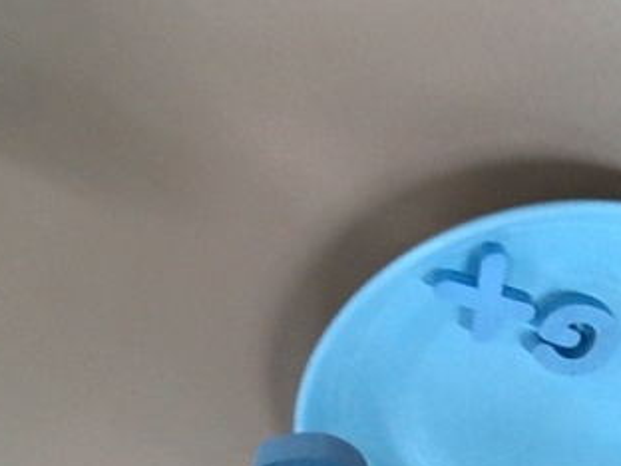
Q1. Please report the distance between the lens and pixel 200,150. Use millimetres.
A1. 270 mm.

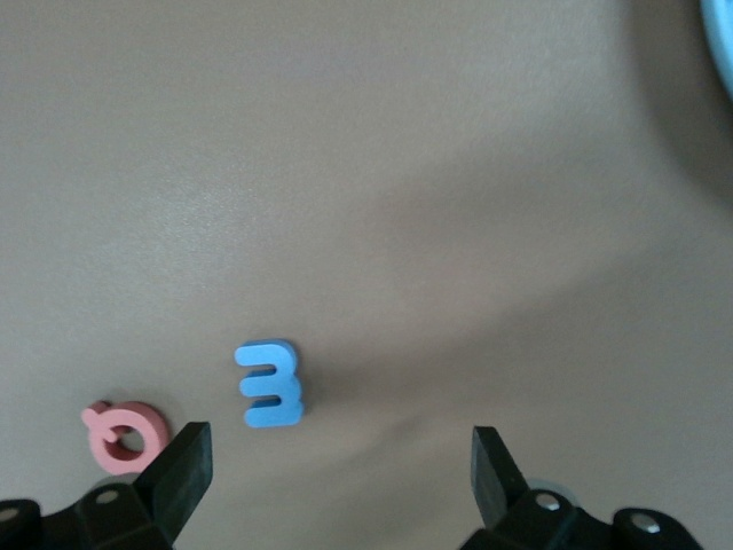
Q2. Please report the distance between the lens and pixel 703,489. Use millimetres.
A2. 195 mm.

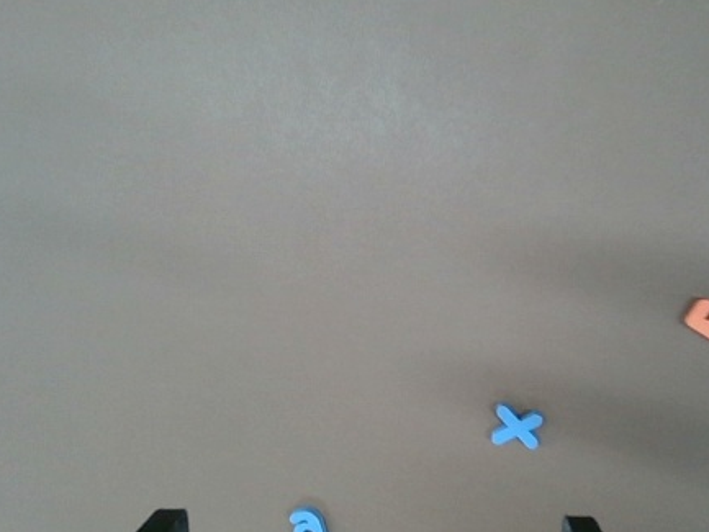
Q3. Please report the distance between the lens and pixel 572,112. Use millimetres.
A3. 401 mm.

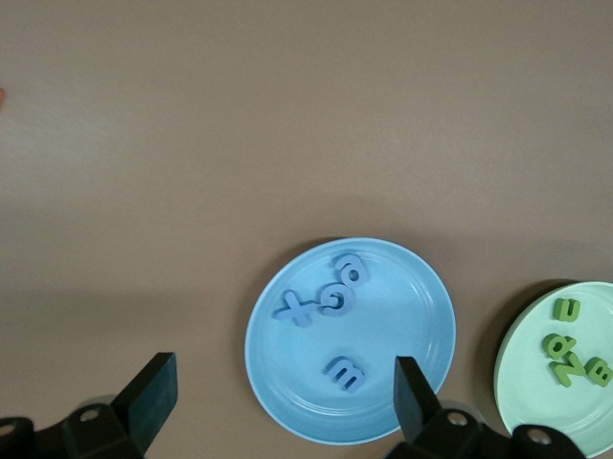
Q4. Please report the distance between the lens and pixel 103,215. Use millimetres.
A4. 311 mm.

